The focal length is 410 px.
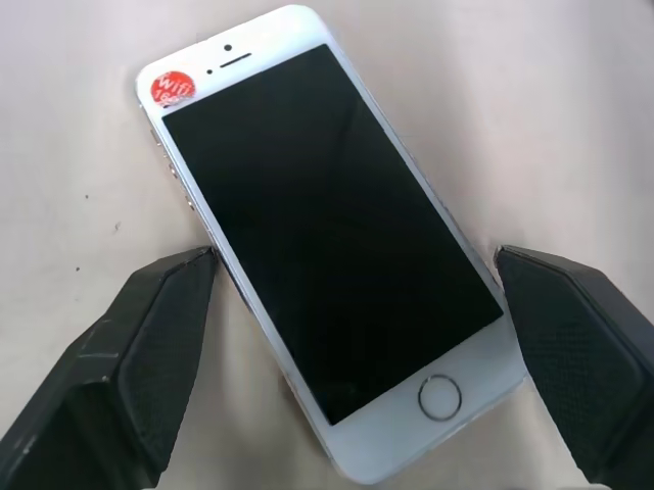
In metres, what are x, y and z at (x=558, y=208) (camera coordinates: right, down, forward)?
(0.065, -0.010, 0.113)

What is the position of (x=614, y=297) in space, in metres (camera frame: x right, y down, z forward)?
(0.048, 0.009, 0.067)

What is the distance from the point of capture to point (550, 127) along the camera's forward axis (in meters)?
0.12

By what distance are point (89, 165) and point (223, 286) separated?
0.05 meters

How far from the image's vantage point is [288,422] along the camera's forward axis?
0.09 metres

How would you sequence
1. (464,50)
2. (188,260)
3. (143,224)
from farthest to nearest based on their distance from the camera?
(464,50) > (143,224) > (188,260)

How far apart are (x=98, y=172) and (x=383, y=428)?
9.7 cm

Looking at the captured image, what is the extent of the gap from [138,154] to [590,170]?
128 millimetres

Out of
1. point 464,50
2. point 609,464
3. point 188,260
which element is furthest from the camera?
point 464,50

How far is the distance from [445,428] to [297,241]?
0.05 metres

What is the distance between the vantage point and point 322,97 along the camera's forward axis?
0.11 metres

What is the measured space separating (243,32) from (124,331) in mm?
91

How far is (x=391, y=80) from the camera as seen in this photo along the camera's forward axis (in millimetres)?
122

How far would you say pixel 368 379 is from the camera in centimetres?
9.0

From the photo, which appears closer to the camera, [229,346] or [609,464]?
[609,464]

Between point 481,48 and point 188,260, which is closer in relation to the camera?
point 188,260

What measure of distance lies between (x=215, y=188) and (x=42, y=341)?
0.181 feet

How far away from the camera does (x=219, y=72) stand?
0.360 feet

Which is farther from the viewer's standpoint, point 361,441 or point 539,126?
point 539,126

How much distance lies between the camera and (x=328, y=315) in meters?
0.09

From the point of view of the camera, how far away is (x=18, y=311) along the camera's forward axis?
9.7 cm

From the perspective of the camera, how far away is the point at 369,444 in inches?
3.44

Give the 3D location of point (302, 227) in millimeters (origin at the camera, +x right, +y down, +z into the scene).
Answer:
(-6, -5, 99)
